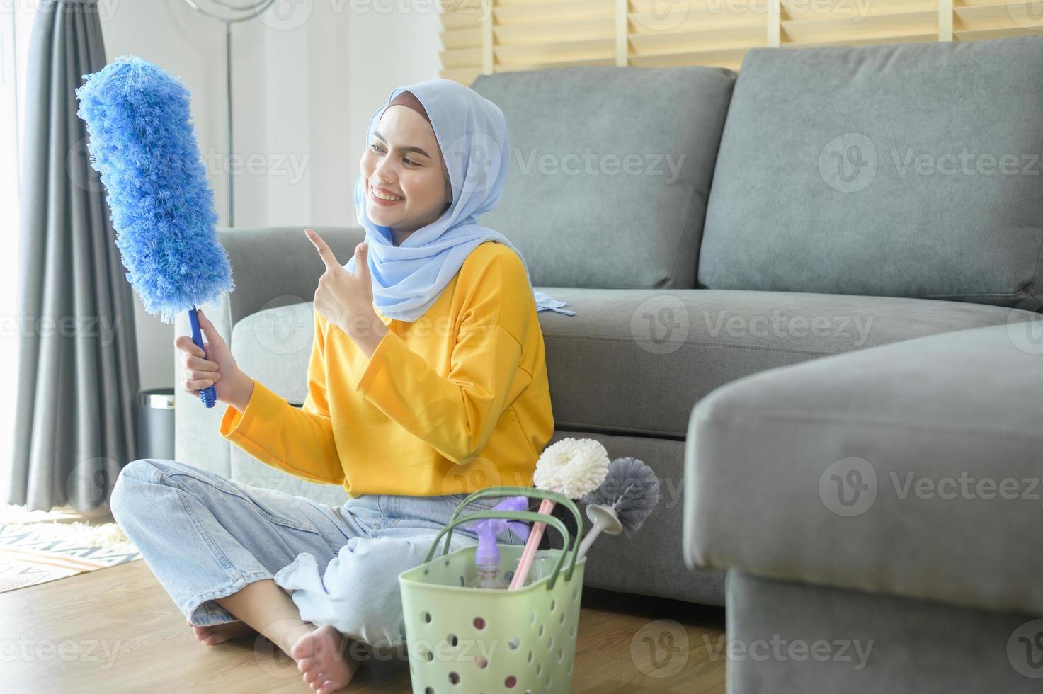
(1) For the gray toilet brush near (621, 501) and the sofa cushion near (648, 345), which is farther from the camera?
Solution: sofa cushion
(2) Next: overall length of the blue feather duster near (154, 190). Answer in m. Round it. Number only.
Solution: 0.6
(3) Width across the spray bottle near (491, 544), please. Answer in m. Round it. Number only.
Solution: 0.1
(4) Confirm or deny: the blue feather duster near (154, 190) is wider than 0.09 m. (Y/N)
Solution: Y
